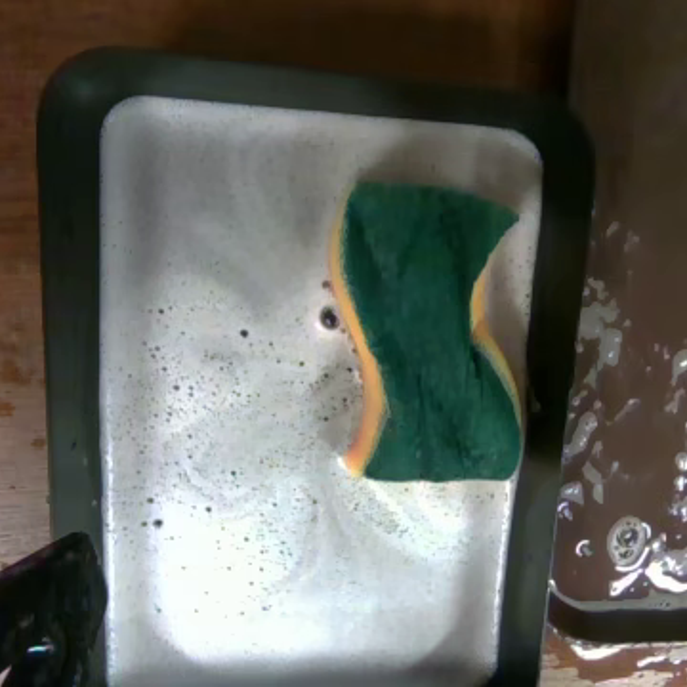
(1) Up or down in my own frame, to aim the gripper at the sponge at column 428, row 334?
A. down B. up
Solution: A
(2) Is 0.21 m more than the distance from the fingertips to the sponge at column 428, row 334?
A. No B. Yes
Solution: B
